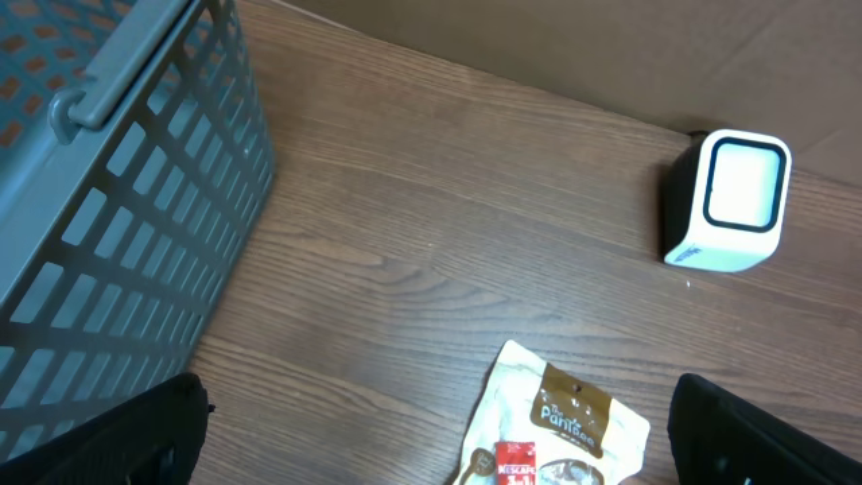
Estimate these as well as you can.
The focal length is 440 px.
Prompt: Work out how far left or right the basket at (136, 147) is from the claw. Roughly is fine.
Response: left by 0.14 metres

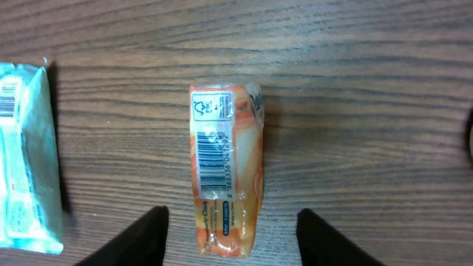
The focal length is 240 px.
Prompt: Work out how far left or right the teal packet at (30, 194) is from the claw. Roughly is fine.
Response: left by 0.13 metres

